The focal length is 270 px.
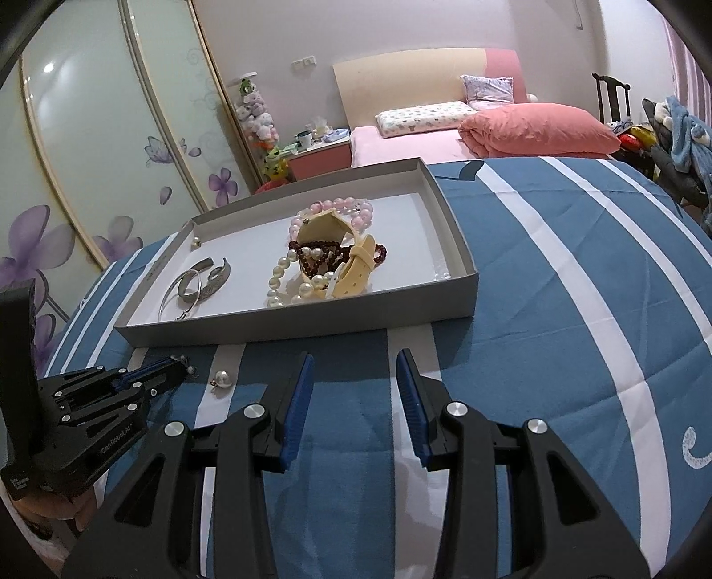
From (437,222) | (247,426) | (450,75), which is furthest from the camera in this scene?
(450,75)

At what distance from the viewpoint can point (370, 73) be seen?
59.77 inches

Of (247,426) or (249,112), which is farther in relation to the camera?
(249,112)

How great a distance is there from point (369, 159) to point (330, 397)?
1.348 meters

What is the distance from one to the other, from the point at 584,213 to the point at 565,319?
0.152 meters

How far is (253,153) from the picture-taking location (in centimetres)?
186.4

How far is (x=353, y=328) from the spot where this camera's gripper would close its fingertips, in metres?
0.038

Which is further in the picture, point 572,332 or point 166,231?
point 166,231

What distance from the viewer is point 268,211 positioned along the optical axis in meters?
0.325

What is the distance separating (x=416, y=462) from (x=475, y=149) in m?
1.335

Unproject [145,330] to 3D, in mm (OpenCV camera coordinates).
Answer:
(-183, 36, 186)

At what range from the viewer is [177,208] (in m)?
1.213

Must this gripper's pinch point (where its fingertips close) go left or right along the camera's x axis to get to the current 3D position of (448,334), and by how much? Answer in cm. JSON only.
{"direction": "right", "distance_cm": 5.3}

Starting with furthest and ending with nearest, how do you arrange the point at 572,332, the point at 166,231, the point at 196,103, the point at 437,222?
the point at 196,103, the point at 166,231, the point at 437,222, the point at 572,332

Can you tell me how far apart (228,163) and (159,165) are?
695 millimetres

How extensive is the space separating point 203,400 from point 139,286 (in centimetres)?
18.2

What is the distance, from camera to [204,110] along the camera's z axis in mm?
1378

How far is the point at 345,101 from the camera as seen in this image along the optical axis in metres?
1.667

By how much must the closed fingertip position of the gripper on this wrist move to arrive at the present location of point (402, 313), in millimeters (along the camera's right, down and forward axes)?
(25, -22, 25)

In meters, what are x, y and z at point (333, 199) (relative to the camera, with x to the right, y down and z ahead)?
(-0.026, -0.104, 0.307)

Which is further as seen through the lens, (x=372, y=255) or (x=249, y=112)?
(x=249, y=112)

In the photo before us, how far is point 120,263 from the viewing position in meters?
0.451

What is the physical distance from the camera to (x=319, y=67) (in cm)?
152.5

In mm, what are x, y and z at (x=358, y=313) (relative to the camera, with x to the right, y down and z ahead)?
(1, 14, 155)

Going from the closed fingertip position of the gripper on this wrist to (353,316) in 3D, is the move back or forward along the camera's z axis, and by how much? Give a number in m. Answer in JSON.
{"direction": "forward", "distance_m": 0.028}

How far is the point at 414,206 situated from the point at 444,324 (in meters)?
0.147

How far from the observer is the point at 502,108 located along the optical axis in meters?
0.896
